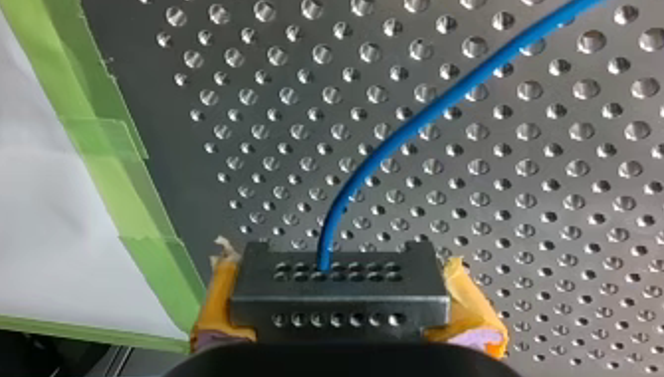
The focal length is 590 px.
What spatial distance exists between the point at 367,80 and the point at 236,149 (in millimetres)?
82

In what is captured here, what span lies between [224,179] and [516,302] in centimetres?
17.4

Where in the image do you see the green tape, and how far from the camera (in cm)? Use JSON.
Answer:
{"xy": [92, 90], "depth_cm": 29.3}

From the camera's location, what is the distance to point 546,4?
21.0 cm

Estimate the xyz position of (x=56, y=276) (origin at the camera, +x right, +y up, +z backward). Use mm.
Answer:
(-202, -65, -436)

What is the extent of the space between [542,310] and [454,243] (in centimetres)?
6.8

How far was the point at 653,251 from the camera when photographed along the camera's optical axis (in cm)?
27.7

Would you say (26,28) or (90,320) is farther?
(90,320)

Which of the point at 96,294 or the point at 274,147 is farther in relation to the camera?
the point at 96,294

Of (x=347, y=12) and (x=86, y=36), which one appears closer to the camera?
(x=347, y=12)

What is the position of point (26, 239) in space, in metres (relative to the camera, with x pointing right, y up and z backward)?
(-0.210, -0.035, -0.410)

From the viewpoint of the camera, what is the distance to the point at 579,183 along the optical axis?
0.260m

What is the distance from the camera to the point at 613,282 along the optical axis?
0.298 metres

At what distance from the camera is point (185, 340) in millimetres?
458

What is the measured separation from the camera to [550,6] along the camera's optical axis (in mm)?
210

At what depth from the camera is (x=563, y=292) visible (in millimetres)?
312

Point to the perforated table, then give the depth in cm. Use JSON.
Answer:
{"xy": [601, 239], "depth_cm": 27.9}

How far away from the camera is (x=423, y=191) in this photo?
11.26 inches

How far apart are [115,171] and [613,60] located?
25.3cm
